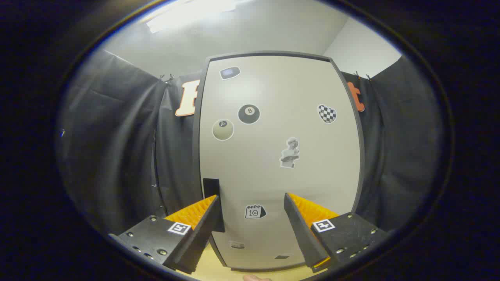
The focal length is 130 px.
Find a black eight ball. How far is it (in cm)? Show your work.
Location: (249, 114)
Edges: (238, 114), (259, 114)
Span in pixels = 259 - 238 = 21 px
Real span ~ 4.0 cm
Distance from the camera = focal length * real span / span in pixels = 130 * 4.0 / 21 = 24.8 cm
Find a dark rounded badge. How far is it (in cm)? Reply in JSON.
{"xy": [229, 73], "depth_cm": 25.9}
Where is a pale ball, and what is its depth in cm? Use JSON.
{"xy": [223, 129], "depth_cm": 23.4}
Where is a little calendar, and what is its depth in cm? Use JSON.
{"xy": [254, 211], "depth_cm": 20.7}
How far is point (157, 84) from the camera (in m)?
0.657
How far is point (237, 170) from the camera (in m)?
0.220
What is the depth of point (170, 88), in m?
0.747
